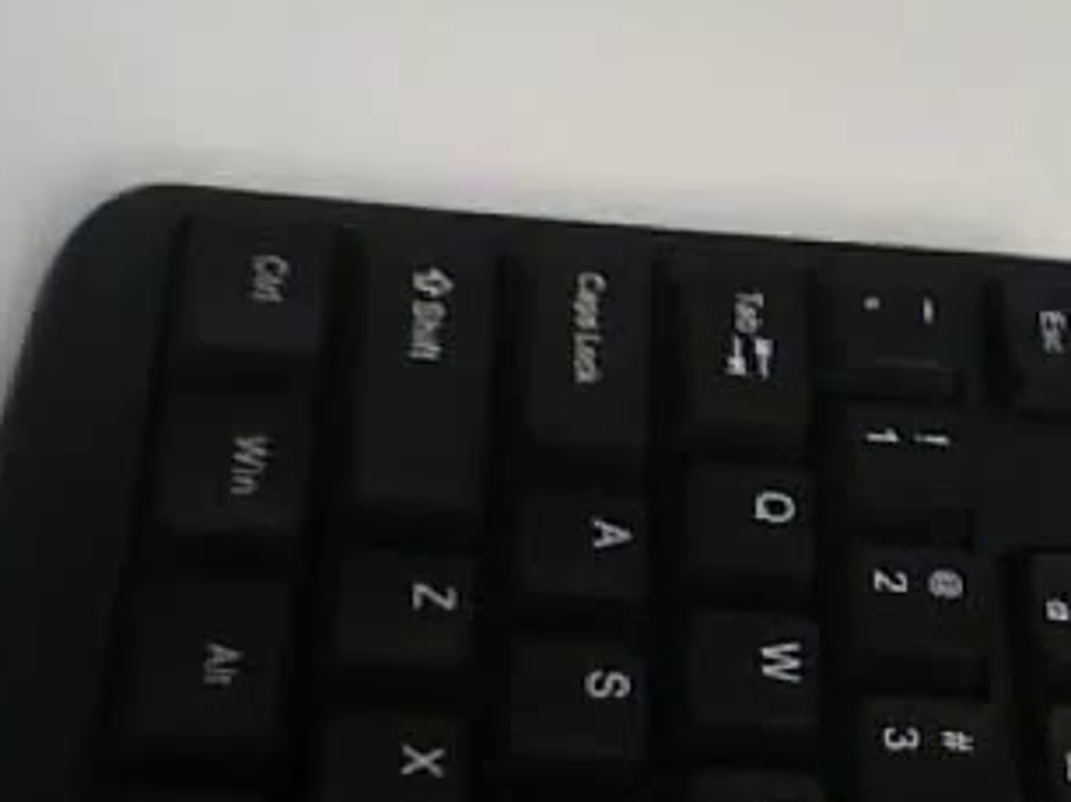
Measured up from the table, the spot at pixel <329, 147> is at 0 inches.
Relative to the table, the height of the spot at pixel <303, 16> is 0 inches.
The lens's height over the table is 7 inches.
